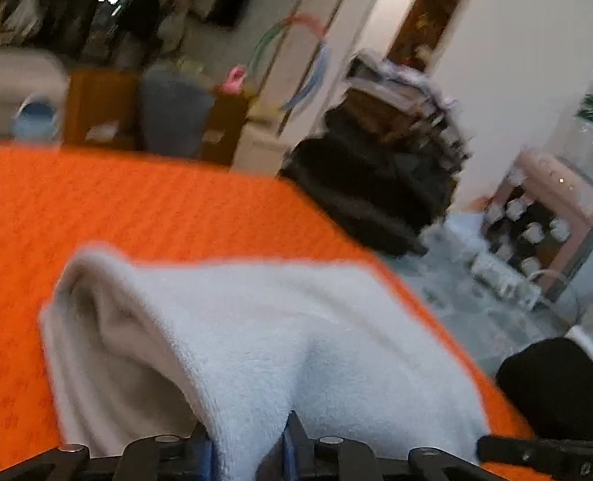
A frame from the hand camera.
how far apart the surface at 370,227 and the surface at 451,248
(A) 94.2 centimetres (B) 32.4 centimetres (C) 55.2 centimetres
B

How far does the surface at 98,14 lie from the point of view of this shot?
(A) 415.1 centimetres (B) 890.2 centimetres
A

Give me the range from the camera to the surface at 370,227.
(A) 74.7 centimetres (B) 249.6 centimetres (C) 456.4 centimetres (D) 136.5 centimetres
A

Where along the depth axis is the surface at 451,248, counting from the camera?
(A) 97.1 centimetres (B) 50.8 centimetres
A

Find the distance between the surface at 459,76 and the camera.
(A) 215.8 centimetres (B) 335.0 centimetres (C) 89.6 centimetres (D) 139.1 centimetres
D

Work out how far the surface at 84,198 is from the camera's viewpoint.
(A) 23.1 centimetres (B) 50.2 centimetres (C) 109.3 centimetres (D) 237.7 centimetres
B

